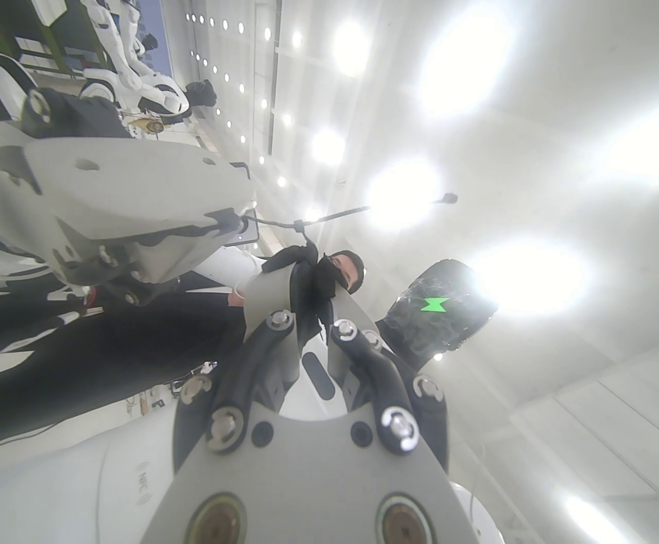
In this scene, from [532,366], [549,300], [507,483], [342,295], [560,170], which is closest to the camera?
[342,295]

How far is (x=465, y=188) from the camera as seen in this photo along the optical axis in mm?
3099

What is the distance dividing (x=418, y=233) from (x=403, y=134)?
5.066 feet

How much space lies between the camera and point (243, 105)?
18.882 feet

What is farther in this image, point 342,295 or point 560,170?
point 560,170

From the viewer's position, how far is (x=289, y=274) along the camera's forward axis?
0.110 meters

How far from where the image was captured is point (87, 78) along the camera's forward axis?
1.718m

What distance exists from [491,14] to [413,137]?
1321 millimetres

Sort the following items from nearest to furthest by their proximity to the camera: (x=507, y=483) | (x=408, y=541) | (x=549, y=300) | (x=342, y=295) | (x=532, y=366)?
(x=408, y=541) < (x=342, y=295) < (x=549, y=300) < (x=532, y=366) < (x=507, y=483)

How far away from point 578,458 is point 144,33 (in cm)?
878.3

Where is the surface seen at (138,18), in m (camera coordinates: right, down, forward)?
(-1.405, -1.978, 1.807)

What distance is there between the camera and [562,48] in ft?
7.135

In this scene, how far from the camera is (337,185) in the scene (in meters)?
4.717

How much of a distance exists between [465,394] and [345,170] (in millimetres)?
4459

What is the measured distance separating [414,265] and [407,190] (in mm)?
1231

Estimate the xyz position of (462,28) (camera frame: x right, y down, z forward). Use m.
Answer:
(1.731, -2.869, 2.727)

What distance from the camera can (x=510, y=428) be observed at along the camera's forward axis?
130.85 inches

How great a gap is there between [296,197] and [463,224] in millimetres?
3651

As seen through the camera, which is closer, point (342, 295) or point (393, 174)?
point (342, 295)

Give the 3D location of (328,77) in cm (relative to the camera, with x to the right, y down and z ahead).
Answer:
(20.4, -351.0, 418.7)

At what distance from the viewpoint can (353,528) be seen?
0.147 ft

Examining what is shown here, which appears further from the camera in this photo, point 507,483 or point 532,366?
point 507,483

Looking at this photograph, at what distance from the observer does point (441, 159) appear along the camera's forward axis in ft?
10.629
